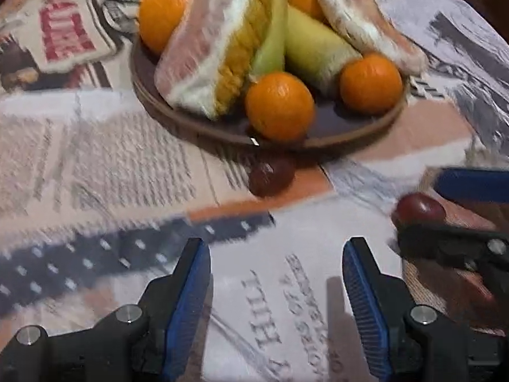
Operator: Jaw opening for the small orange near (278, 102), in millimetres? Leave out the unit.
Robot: 33
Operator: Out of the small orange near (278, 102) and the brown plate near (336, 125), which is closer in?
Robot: small orange
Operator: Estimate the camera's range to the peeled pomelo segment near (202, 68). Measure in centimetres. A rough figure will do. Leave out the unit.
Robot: 17
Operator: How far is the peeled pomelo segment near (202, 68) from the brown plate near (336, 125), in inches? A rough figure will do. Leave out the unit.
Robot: 3
